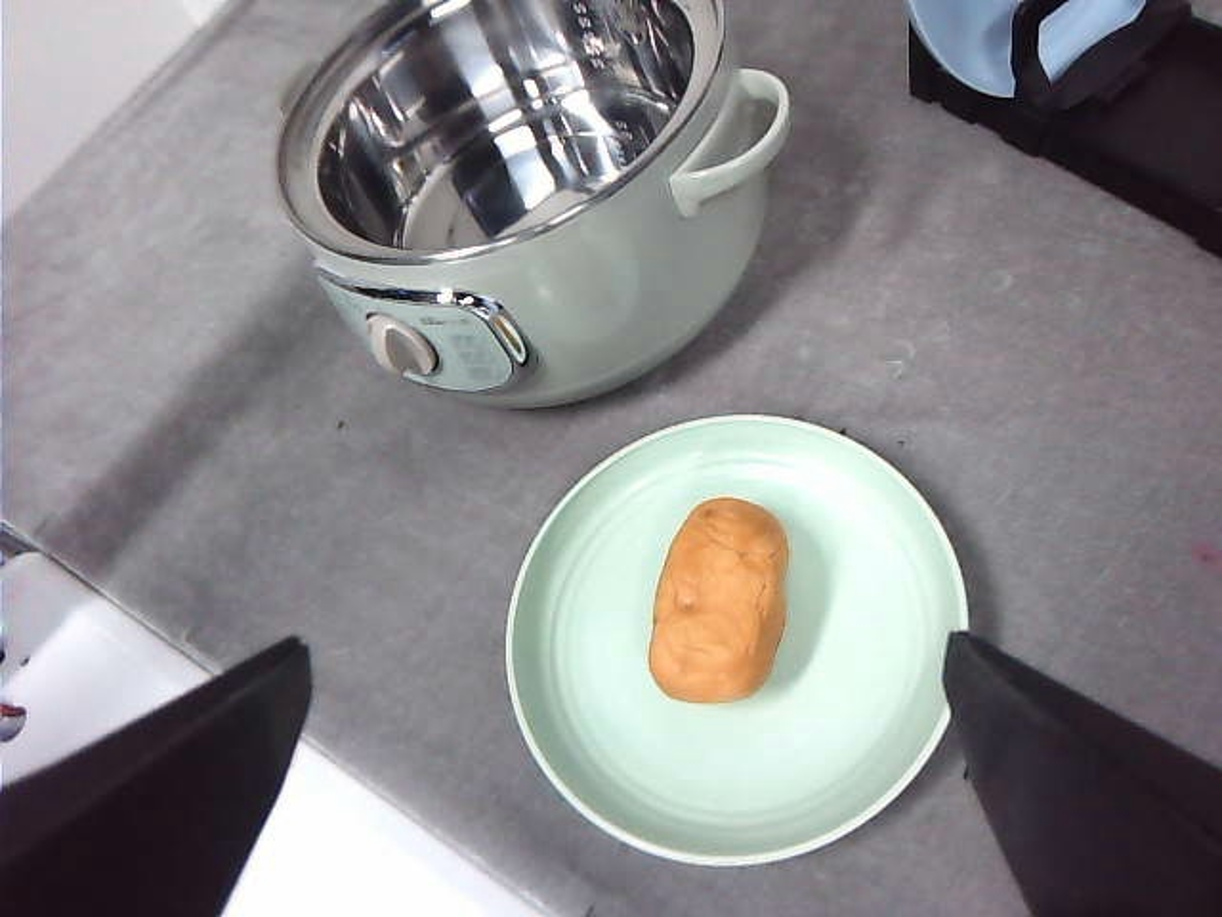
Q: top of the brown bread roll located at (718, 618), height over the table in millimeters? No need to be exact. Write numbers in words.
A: Fifty-four millimetres.
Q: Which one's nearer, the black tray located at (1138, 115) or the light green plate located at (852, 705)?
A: The light green plate.
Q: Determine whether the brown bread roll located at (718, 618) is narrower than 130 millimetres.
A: Yes.
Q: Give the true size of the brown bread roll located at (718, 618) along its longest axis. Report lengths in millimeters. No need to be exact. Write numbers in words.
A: Eighty-five millimetres.
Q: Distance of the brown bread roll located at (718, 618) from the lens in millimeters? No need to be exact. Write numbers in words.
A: Three hundred forty-three millimetres.
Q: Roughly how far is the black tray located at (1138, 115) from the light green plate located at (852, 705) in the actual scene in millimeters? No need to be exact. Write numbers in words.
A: Three hundred fifty-six millimetres.
